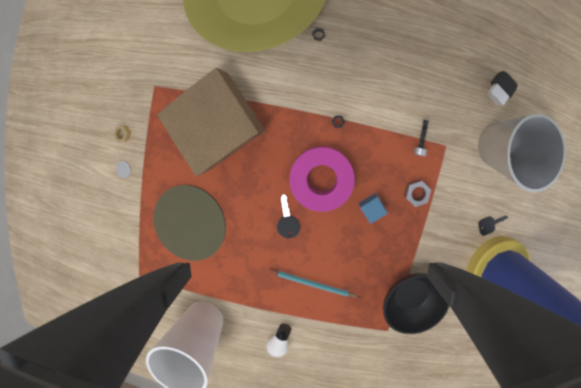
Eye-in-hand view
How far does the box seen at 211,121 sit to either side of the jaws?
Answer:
Left by 9.5 cm
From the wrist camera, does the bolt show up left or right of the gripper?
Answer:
Right
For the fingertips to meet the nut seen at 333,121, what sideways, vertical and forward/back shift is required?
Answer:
Right by 2.6 cm / up by 6.3 cm / forward by 22.7 cm
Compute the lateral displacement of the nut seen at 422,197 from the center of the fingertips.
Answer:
Right by 12.6 cm
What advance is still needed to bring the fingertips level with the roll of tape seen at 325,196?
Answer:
21.7 cm
